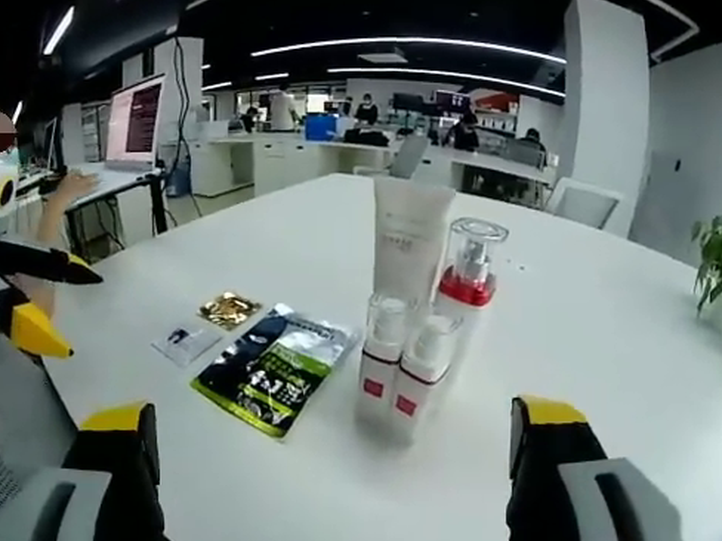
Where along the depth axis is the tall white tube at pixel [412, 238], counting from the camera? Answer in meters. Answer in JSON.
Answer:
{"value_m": 0.223}
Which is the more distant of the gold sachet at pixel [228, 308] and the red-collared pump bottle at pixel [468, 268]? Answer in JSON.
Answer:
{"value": "gold sachet"}
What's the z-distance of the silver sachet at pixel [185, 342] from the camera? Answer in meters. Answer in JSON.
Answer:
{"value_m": 0.312}
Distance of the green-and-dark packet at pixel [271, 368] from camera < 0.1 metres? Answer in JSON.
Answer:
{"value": false}
